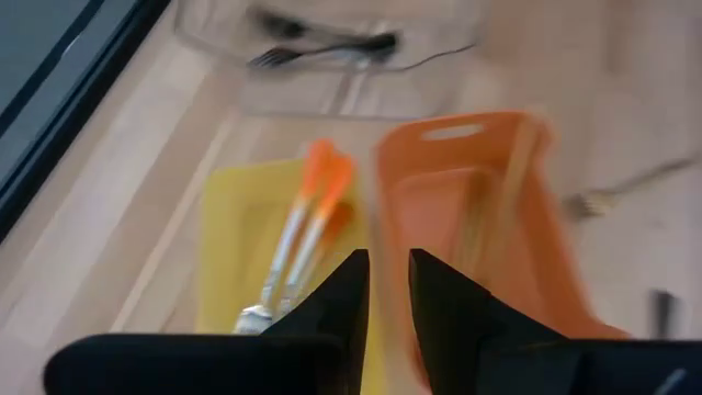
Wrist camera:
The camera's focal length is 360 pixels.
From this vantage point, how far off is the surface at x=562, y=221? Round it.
The depth is 0.33 m.
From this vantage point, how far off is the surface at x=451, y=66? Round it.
The depth is 0.40 m.
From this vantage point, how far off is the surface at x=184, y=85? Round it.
The depth is 0.40 m.
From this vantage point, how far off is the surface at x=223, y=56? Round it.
The depth is 0.41 m.
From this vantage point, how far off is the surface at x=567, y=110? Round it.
The depth is 0.37 m.
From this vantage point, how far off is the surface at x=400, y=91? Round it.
The depth is 0.39 m.
